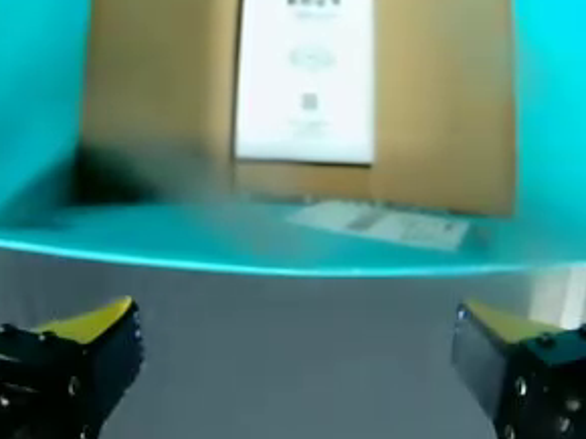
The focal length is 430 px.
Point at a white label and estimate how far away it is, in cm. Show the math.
Pixel: (306, 67)
Opposite edges: (239, 66), (372, 66)
Span in the image = 372 - 239 = 133 px
True span: about 11.0 cm
Depth = focal length * true span / span in the image = 430 * 11.0 / 133 = 35.6 cm
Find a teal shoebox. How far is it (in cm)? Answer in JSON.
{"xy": [302, 233], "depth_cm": 24.8}
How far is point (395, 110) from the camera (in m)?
0.347
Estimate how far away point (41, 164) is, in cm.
27.8
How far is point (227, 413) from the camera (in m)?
0.351
